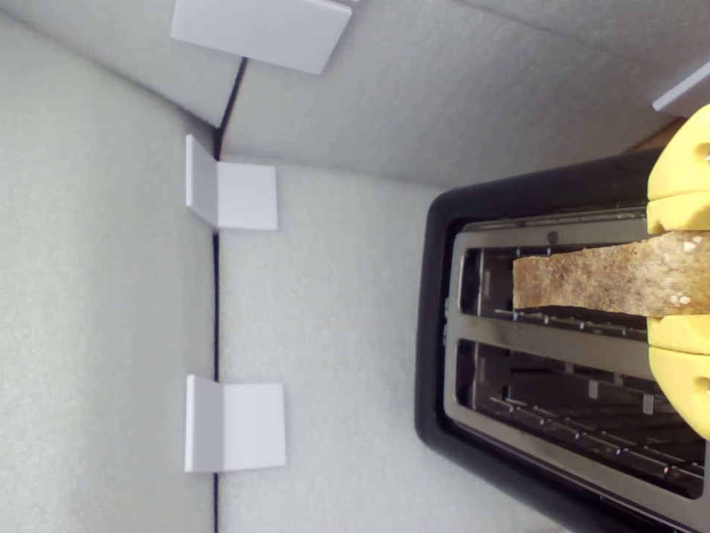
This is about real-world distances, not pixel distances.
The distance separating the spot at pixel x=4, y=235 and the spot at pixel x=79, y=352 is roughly 0.089 meters.
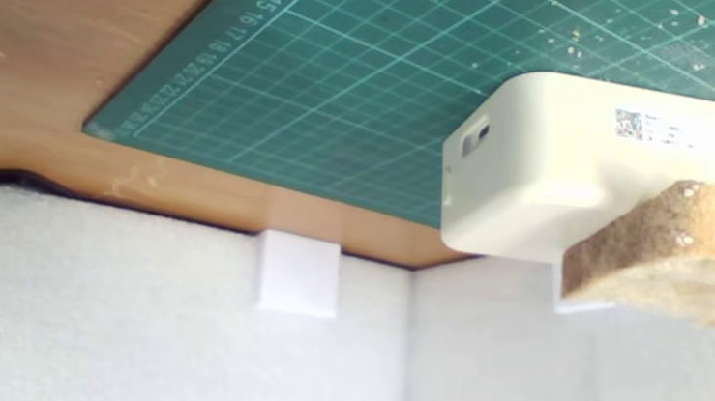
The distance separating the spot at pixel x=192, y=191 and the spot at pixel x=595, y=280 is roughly 0.297 meters.
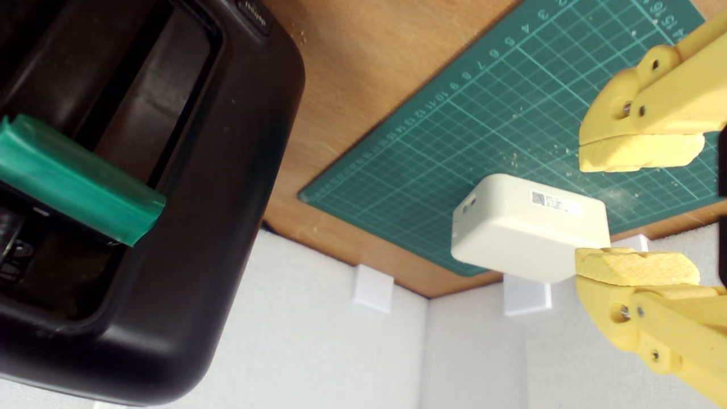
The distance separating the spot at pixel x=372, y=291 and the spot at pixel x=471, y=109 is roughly 0.414 meters.
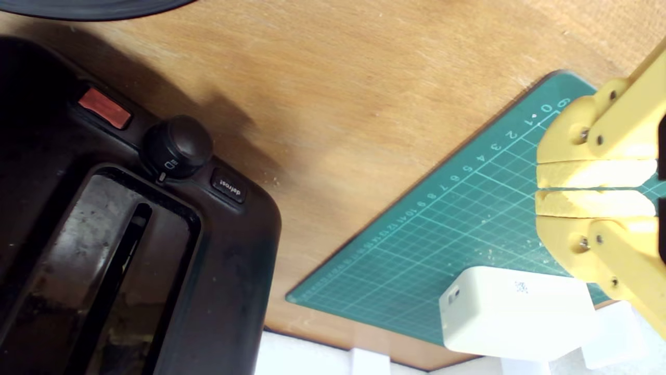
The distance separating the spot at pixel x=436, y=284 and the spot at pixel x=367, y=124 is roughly 0.260 meters.
